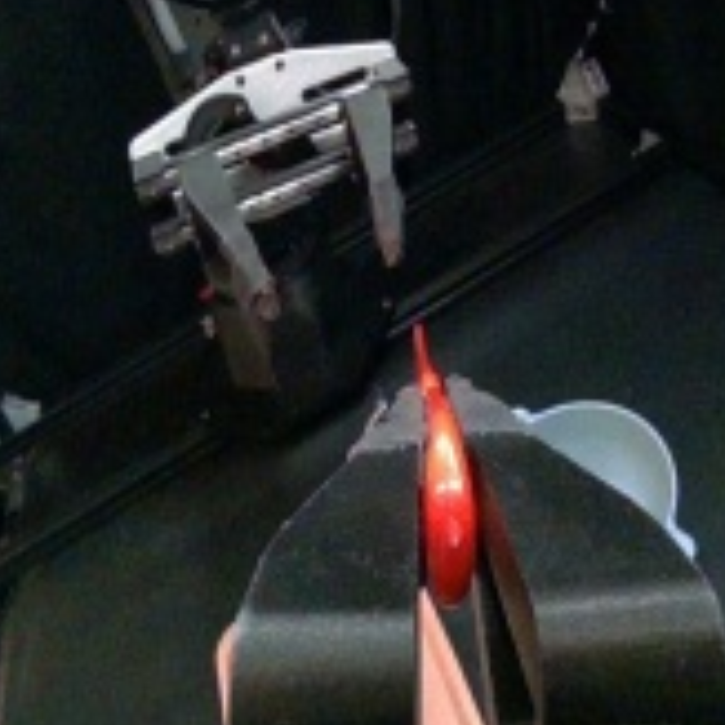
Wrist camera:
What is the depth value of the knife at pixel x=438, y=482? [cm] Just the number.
10.2
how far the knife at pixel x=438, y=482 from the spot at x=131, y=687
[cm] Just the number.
47.3
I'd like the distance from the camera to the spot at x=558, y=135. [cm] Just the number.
79.5
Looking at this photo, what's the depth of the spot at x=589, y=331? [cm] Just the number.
57.6
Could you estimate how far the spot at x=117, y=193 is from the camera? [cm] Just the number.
69.9
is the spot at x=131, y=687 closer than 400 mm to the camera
No.
